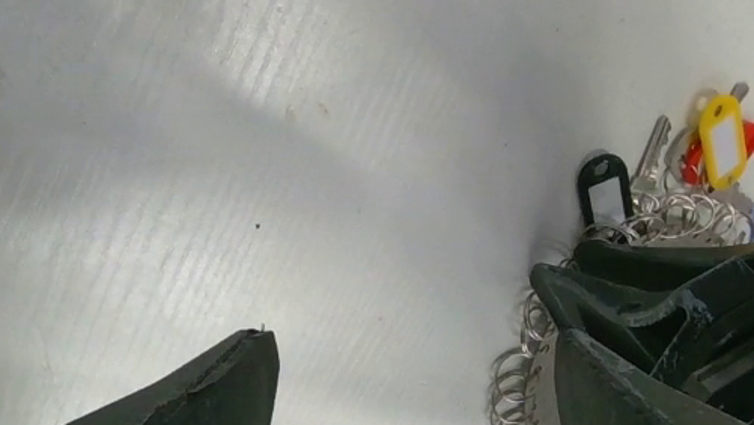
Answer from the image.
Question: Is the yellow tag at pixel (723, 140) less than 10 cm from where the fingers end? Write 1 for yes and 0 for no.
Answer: 0

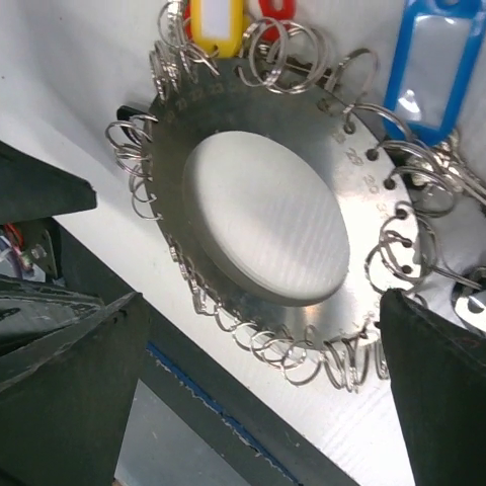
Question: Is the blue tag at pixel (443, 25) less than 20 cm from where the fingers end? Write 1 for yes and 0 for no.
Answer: 1

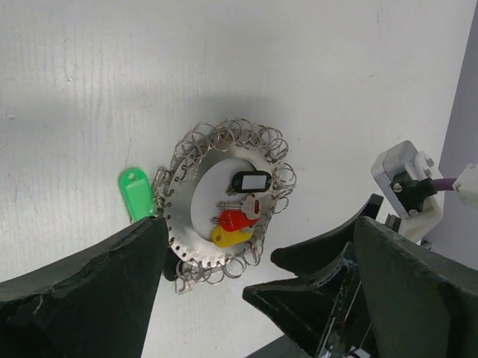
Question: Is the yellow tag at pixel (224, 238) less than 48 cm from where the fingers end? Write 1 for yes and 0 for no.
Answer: 1

